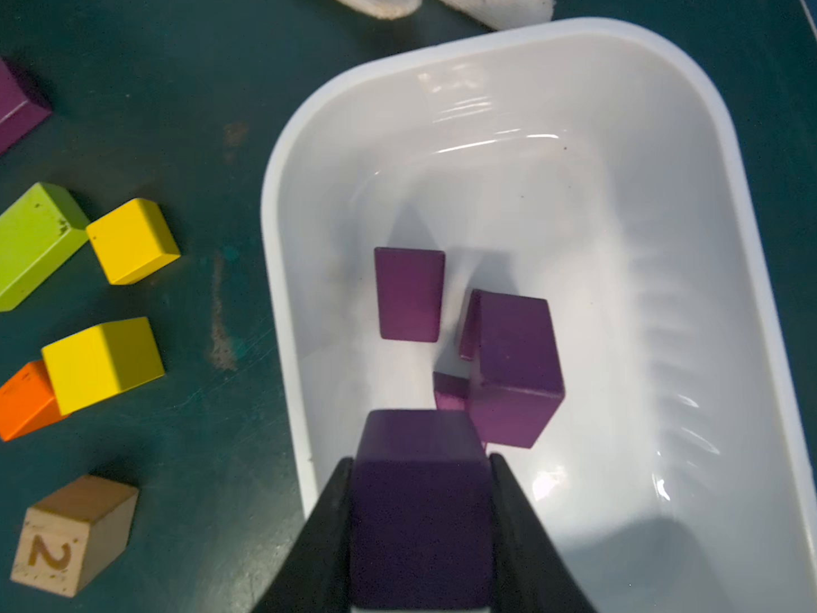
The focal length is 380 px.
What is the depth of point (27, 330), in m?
0.199
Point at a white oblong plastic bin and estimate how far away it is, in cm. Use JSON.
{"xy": [540, 151], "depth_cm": 19.2}
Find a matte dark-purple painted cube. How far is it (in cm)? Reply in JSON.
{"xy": [420, 475], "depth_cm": 7.8}
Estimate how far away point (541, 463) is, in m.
0.186
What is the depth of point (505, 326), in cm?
15.0
